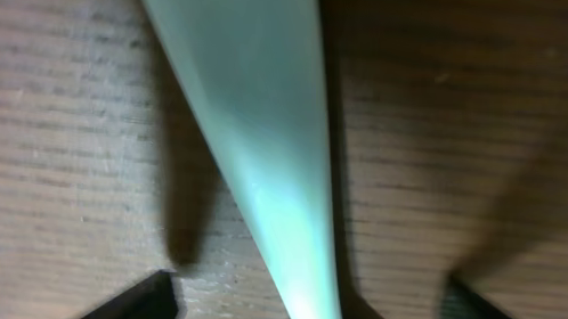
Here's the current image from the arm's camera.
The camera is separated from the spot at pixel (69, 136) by 7.5cm.
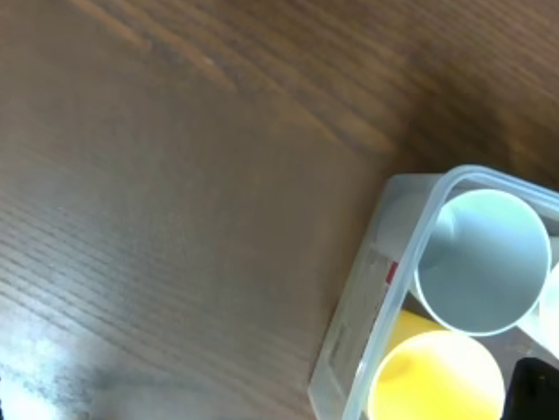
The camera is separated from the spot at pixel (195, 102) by 35.7cm.
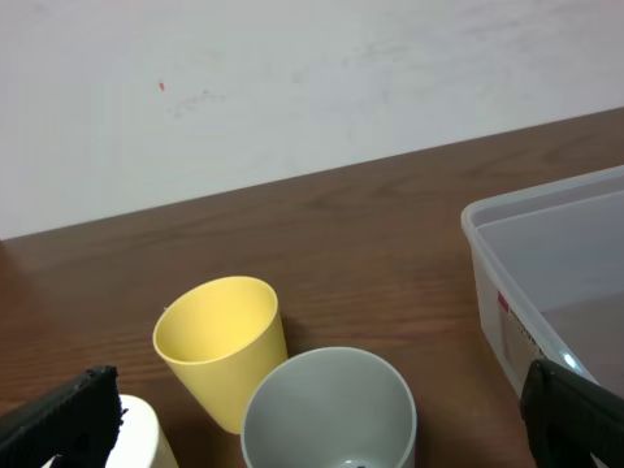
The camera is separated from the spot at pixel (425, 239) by 41.9cm.
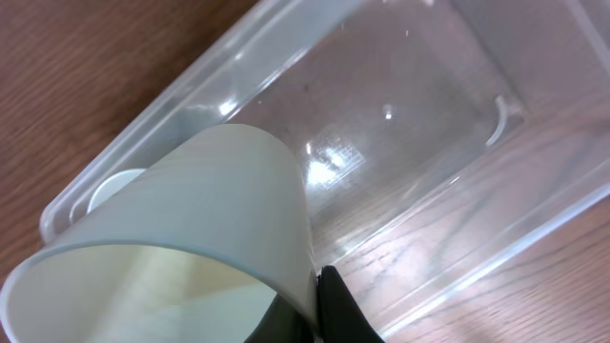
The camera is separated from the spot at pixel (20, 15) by 25.0cm.
